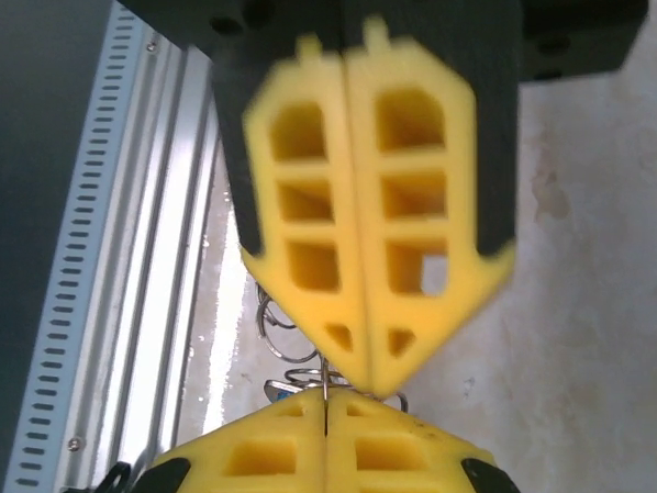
Comparing the point at (411,167) and the point at (91,10), the smaller distance from the camera belongs to the point at (411,167).
Between the point at (575,14) and the point at (78,63), the one that lies farther from the camera is the point at (78,63).
By my estimate, the point at (548,142) is 351 mm from the camera.
The nearer to the camera, of the point at (21,275) and the point at (200,29), is the point at (200,29).
